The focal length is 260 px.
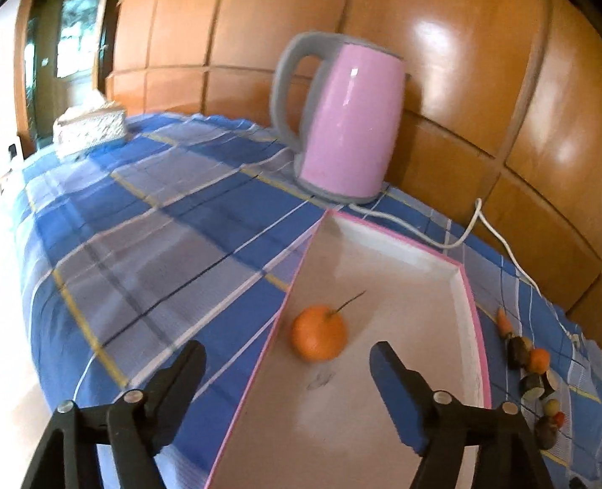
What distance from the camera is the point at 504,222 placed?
39.2 cm

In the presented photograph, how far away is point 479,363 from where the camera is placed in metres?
0.171

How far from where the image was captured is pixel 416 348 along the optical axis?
0.198 m

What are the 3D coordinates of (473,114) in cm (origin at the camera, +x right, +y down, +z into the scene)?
(30.8, -24.1, 34.6)

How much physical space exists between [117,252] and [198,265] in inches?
3.53

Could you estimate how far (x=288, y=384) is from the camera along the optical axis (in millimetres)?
153

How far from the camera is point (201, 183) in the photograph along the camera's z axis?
342 millimetres

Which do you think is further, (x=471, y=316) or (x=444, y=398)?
(x=471, y=316)

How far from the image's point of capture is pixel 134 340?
148mm

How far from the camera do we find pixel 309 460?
0.115 m

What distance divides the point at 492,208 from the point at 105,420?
57.0cm

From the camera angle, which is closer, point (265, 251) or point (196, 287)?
point (196, 287)

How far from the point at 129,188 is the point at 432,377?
1.392 feet

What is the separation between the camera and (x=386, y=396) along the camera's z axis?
0.083 meters

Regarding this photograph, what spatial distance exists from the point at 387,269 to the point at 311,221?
10.5 cm

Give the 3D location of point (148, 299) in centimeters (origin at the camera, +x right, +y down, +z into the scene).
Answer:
(-12.2, 4.2, 17.8)

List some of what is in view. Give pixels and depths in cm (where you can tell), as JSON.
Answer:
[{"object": "orange", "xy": [319, 332], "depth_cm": 15.7}, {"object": "pink kettle", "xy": [348, 123], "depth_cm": 30.4}, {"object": "tray", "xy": [378, 405]}, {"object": "tissue box", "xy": [91, 127], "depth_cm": 35.3}, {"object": "blue checked cloth", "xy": [141, 253], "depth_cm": 21.5}]

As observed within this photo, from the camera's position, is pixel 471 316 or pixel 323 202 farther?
pixel 323 202
